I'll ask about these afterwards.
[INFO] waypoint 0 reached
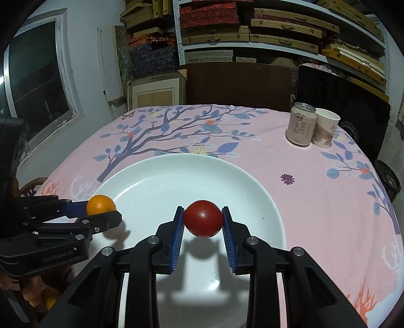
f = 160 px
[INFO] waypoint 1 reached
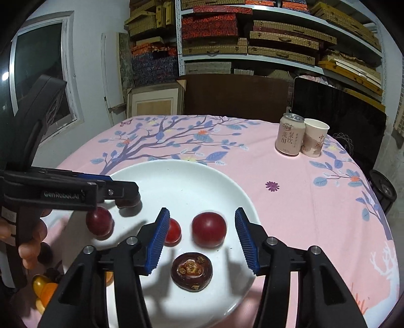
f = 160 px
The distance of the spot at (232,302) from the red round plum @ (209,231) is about 7.5 centimeters.
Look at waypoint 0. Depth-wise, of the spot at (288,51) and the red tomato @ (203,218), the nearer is the red tomato @ (203,218).
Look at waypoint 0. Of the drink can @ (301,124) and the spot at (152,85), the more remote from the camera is the spot at (152,85).
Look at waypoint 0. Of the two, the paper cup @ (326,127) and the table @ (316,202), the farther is the paper cup.
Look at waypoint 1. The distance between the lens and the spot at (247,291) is 10.1 centimeters.
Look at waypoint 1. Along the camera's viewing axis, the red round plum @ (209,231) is 14.8 centimeters out.
